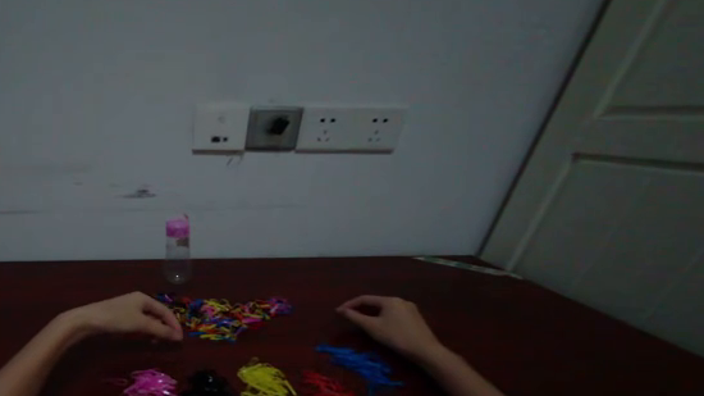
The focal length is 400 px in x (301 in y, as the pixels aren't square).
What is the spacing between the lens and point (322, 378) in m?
0.40

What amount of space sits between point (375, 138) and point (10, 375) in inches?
27.35

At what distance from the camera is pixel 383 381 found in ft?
1.38

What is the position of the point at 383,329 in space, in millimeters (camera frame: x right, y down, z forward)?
(38, 186, 465)

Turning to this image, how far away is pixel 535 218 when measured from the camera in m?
0.88

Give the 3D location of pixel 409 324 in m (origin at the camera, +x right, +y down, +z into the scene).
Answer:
(0.061, 0.175, 0.465)

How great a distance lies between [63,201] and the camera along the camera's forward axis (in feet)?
1.87

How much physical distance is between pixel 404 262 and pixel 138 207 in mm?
531

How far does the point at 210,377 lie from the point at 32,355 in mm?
185

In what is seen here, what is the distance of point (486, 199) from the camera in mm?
916

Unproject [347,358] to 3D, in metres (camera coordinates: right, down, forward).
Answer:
(0.004, 0.231, 0.450)

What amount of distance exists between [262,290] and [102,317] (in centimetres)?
51.2

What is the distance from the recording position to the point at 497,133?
86.4cm

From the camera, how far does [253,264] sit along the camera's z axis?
820 millimetres

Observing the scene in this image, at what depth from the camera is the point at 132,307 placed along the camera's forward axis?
13.20 inches

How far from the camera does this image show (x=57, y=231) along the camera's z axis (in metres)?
0.57
